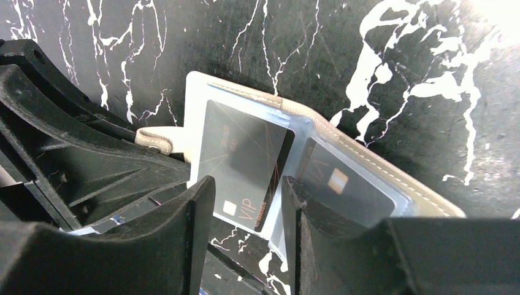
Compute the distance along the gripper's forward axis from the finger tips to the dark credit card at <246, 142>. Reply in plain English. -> The along-axis distance from the fingertips to the dark credit card at <246, 142> works out to 0.9 inches.
